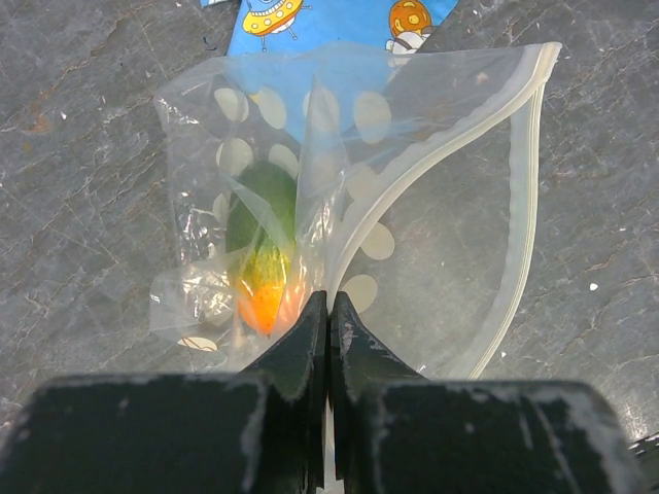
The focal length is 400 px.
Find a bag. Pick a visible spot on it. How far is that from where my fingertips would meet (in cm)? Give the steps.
Where the fingertips would meet: at (329, 298), depth ≈ 14.9 cm
Bag: at (434, 237), depth ≈ 33.2 cm
Forward = object depth - fingertip depth = 33.2 - 14.9 = 18.3 cm
Right of the fingertips ≈ 8.3 cm
Down from the fingertips ≈ -2.7 cm
Total distance = sqrt(forward^2 + right^2 + down^2) = sqrt(18.3^2 + 8.3^2 + (-2.7)^2) = 20.3 cm
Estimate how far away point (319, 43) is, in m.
0.312
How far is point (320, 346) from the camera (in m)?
0.096
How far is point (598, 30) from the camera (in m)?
0.329
